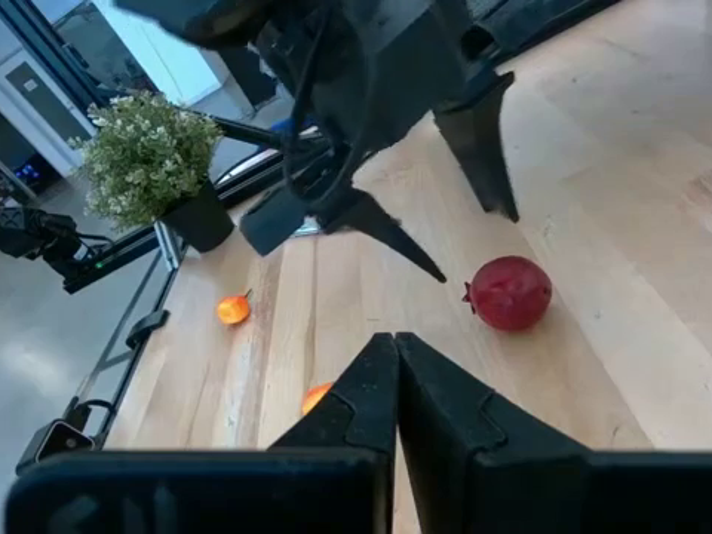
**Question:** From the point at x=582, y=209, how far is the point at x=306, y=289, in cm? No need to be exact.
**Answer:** 25

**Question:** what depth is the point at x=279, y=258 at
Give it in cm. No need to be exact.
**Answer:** 54

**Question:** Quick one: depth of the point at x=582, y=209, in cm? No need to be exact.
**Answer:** 36

